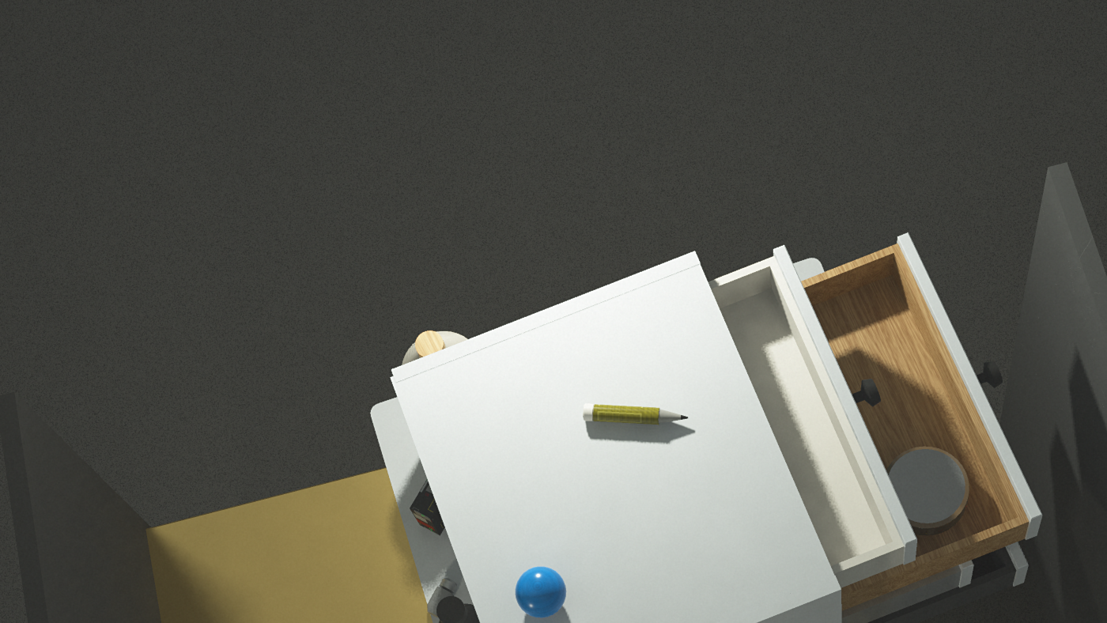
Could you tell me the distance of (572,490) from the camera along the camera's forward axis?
2.212m

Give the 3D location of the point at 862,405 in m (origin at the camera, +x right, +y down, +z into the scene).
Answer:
(0.317, 0.096, 2.400)

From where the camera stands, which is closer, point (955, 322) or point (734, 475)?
point (734, 475)

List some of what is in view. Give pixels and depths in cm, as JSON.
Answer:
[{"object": "plug", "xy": [440, 593], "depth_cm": 266.4}, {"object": "ball", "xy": [540, 591], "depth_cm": 213.2}]

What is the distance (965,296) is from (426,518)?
1.075 m

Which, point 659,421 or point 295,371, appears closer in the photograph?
point 659,421

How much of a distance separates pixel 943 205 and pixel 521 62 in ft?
2.245

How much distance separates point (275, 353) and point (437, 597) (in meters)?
0.906

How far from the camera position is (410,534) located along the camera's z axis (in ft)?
8.912

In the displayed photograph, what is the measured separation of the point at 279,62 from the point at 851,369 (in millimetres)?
1515

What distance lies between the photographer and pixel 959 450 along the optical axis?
237.0 cm

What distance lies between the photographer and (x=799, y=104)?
11.578ft

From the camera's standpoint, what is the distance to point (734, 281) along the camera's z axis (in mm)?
2305

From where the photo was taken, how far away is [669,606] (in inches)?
85.09

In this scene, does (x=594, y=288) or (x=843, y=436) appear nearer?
(x=843, y=436)

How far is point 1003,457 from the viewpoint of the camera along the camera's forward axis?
2.287 meters

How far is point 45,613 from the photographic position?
88.41 inches

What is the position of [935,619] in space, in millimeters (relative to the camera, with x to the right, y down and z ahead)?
(527, 424, 3224)
